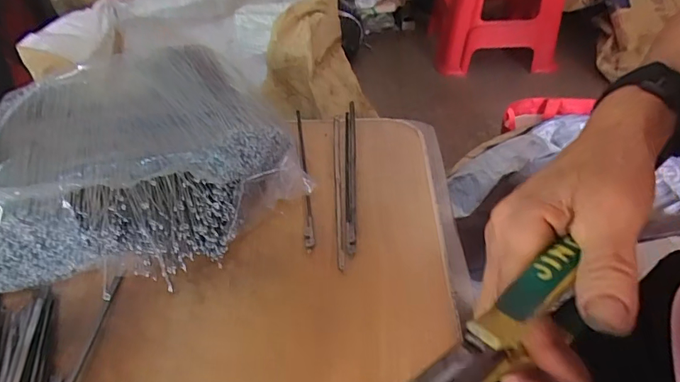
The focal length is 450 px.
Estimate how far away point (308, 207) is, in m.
0.371
